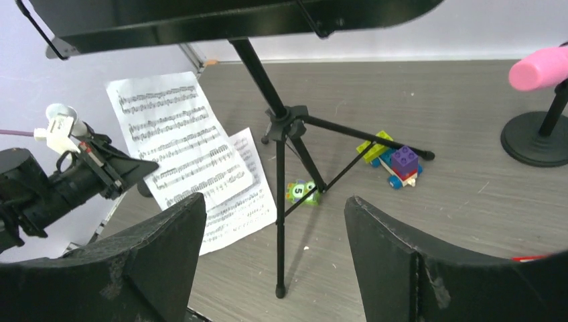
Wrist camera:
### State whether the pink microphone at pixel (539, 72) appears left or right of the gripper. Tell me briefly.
Easy: right.

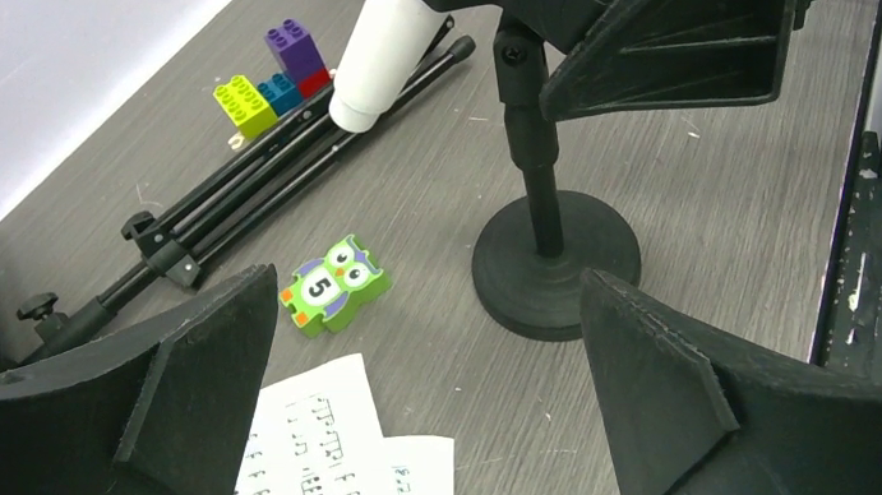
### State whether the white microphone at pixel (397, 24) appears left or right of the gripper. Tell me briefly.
Easy: left.

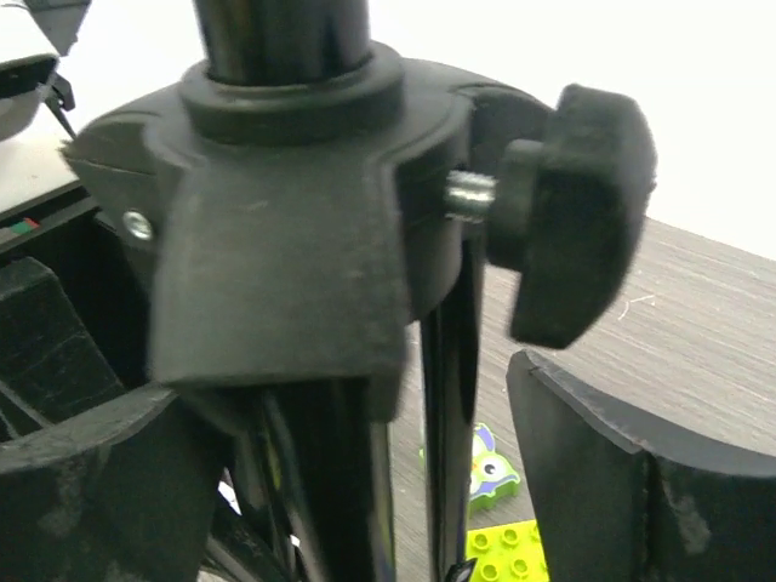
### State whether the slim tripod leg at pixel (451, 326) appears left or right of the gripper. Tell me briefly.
Easy: right.

